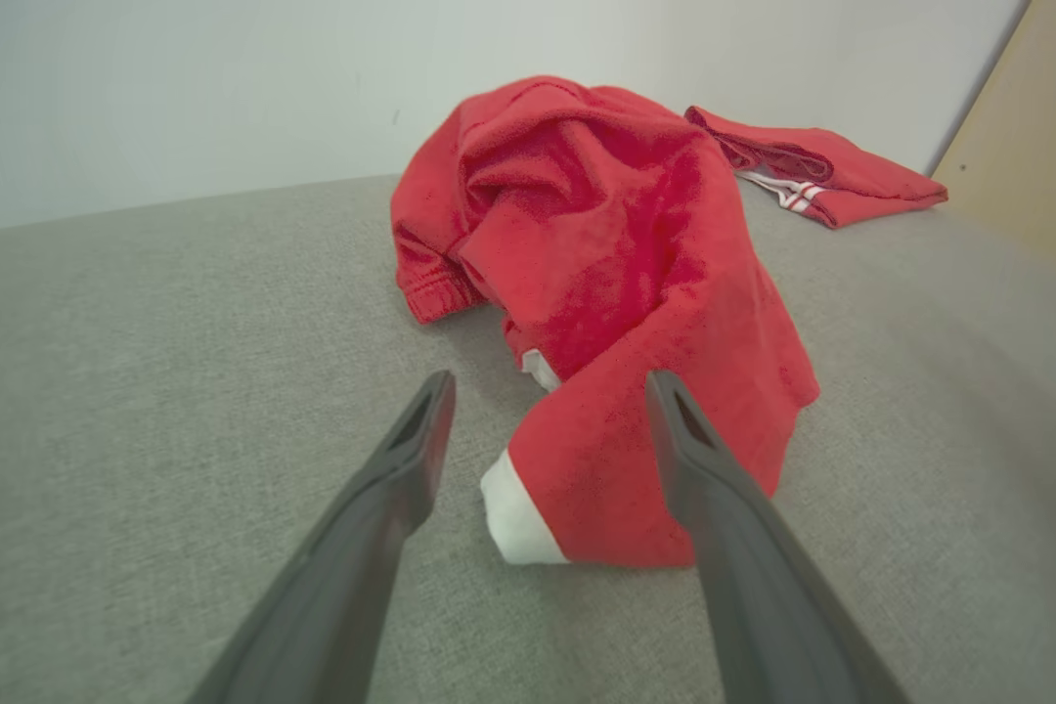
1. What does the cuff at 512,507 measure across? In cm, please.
1.5cm, roughly.
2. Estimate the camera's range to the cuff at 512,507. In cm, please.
12.8cm from the camera.
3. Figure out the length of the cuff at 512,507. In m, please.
Best guess, 0.029m.
